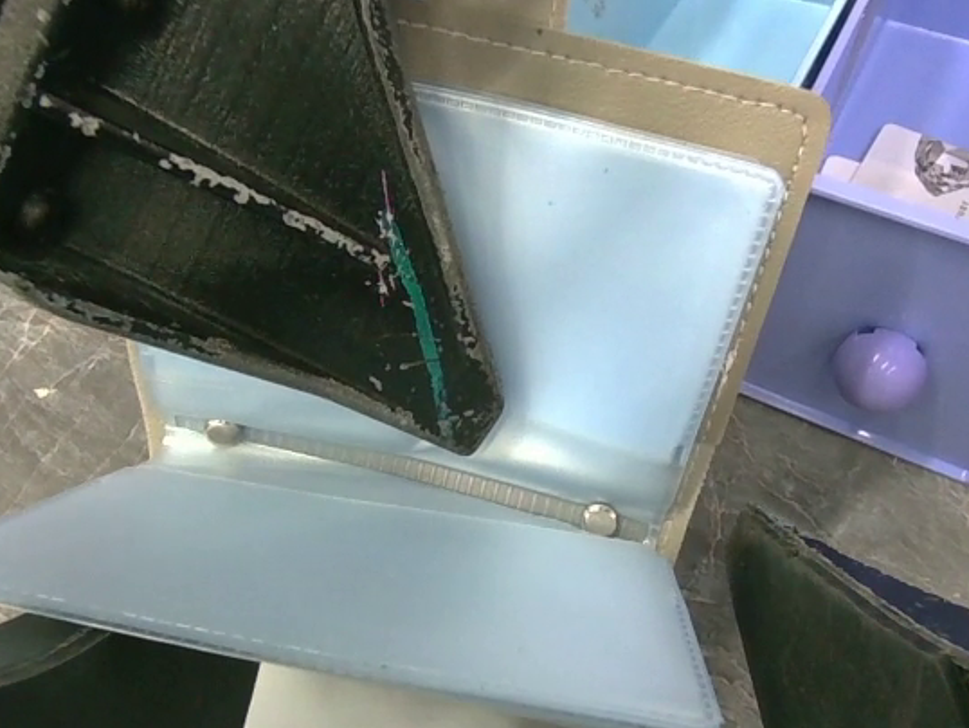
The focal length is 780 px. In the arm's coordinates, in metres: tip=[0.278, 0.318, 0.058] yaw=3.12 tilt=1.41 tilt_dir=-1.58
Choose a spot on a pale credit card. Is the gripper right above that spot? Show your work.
Pale credit card: at (919, 168)
Spot straight below the gripper: (501, 518)
Gap right in the picture ≈ 0.124 m
Gap up in the picture ≈ 0.128 m
Picture right, in the arm's axes = (cos(yaw), sin(yaw)) = (cos(3.12), sin(3.12)) = (-1.000, 0.022)
Picture up, in the arm's axes = (-sin(yaw), cos(yaw)) = (-0.022, -1.000)
Move = gap right × picture right + gap up × picture up = 0.124 × (-1.000, 0.022) + 0.128 × (-0.022, -1.000) = (-0.127, -0.125) m
Goal = tip + move = (0.278, 0.318) + (-0.127, -0.125) = (0.151, 0.193) m
Length of the move = √((-0.127)² + (-0.125)²) = 0.178 m
Lined up (within 0.02 m)? 0.178 ≥ 0.02, so no
